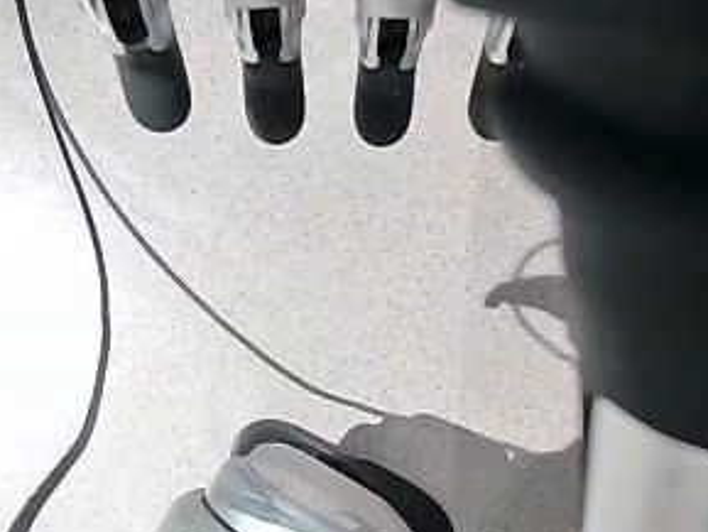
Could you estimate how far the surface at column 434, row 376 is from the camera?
around 25.5 in
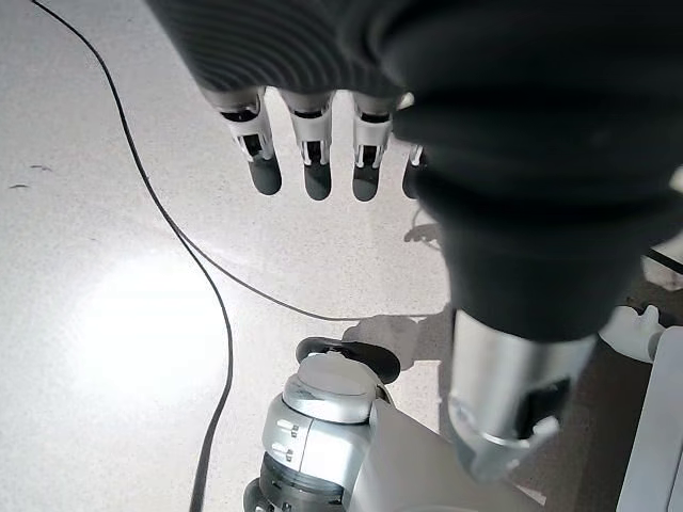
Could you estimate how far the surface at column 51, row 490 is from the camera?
around 21.3 in
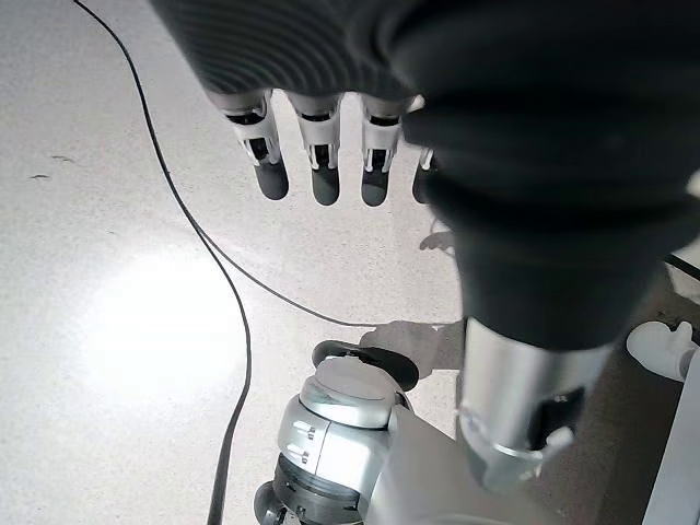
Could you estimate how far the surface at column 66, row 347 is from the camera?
around 22.5 in
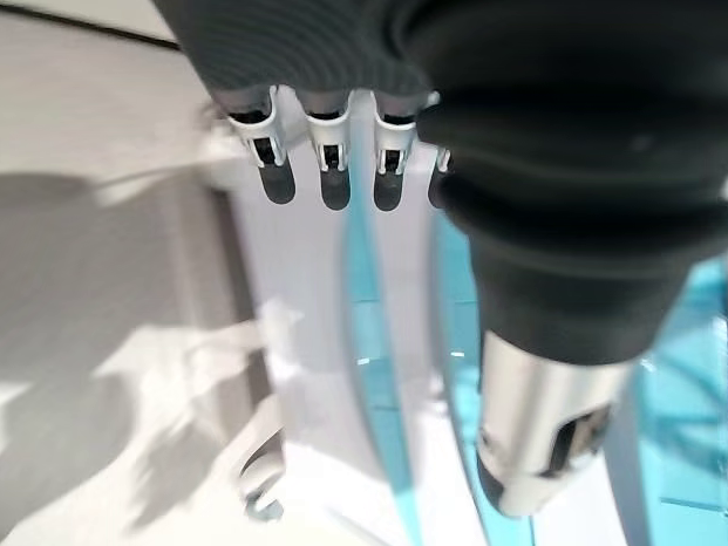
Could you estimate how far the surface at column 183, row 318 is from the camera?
around 24.1 in
